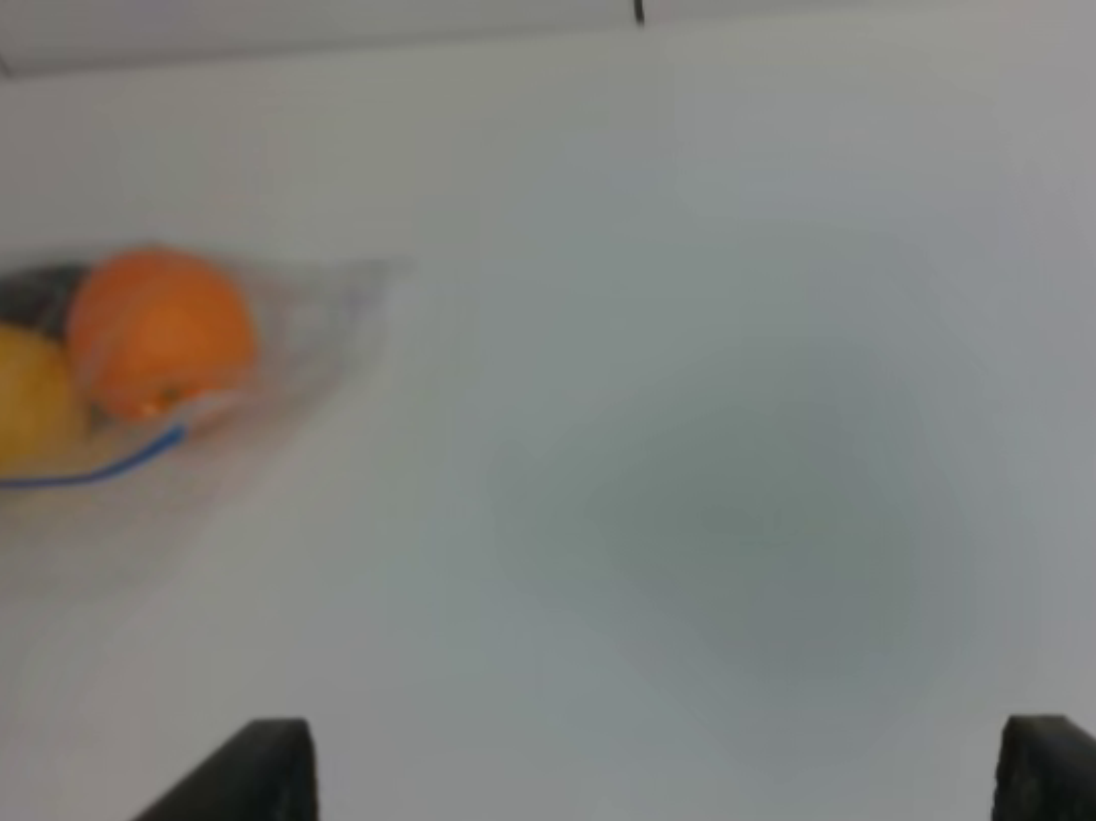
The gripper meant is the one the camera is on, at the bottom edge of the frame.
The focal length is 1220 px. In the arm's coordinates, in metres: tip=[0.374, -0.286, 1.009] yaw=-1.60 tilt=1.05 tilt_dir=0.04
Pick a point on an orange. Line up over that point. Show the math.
Orange: at (161, 335)
Spot straight below the gripper: below the image
Error right in the image ≈ -0.215 m
Error up in the image ≈ 0.310 m
Image right, in the arm's axes = (cos(yaw), sin(yaw)) = (cos(-1.60), sin(-1.60)) = (-0.029, -1.000)
Image up, in the arm's axes = (-sin(yaw), cos(yaw)) = (1.000, -0.029)
Move = error right × image right + error up × image up = -0.215 × (-0.029, -1.000) + 0.310 × (1.000, -0.029) = (0.316, 0.206) m
Target = tip + move = (0.374, -0.286) + (0.316, 0.206) = (0.690, -0.080) m
Distance to move = √(0.316² + 0.206²) = 0.377 m
Already lined up (within 0.02 m)? 0.377 ≥ 0.02, so no
